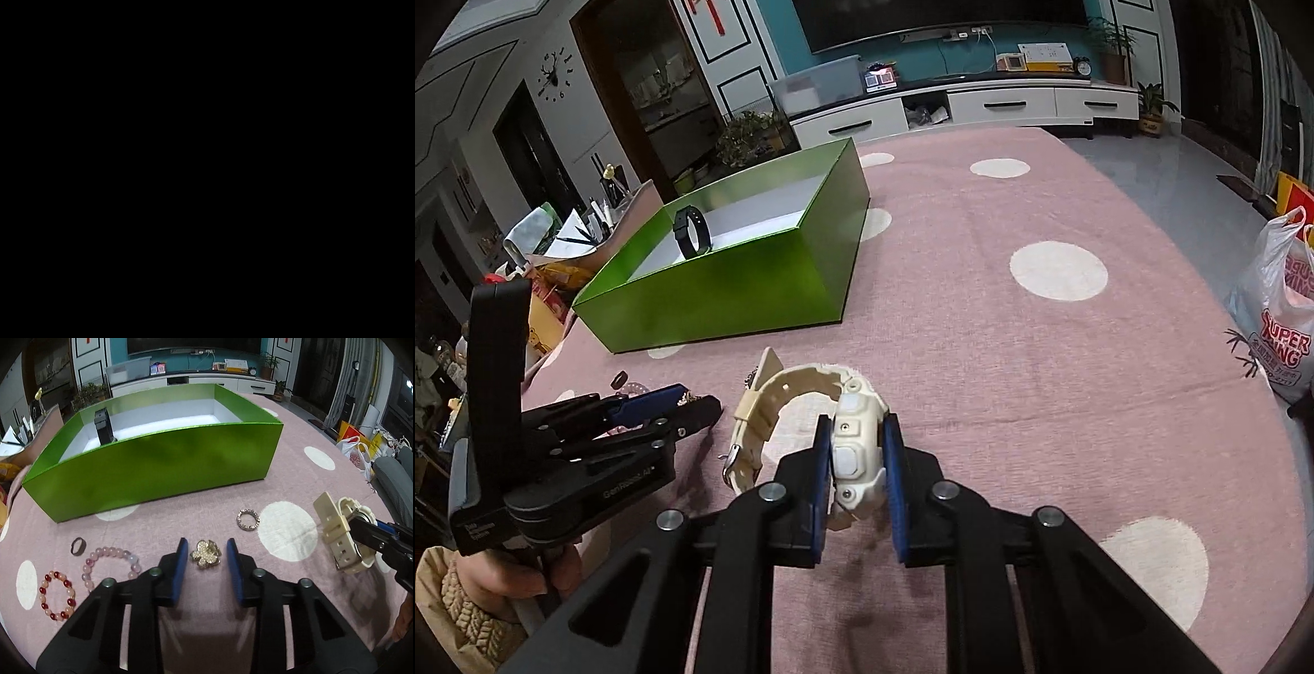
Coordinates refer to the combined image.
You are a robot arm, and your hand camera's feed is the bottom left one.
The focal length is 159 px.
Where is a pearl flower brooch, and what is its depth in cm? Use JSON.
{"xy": [207, 552], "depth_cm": 11.7}
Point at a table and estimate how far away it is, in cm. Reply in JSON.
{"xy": [284, 467], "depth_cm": 20.2}
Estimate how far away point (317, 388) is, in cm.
162.8
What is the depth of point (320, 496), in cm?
10.0
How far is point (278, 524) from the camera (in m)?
0.146
